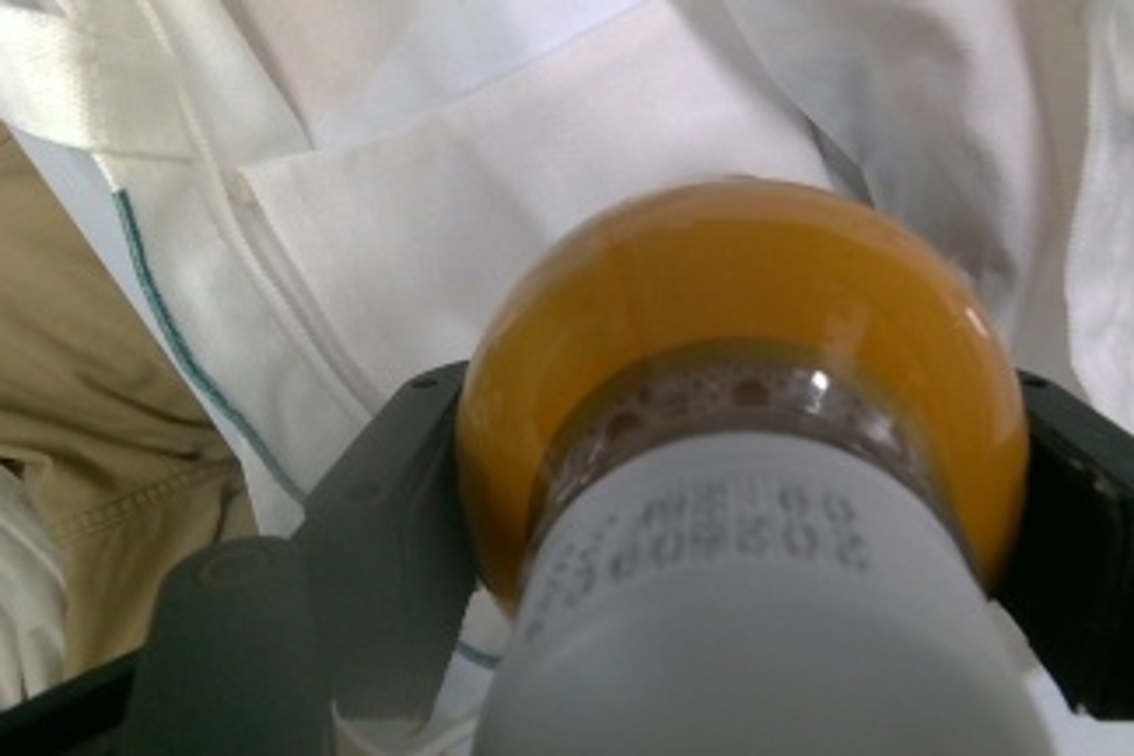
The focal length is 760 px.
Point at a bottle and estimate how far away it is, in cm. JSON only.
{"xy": [740, 428], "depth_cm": 6.9}
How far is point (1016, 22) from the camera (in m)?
0.134
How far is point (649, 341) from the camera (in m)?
0.077
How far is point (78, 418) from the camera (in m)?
0.361
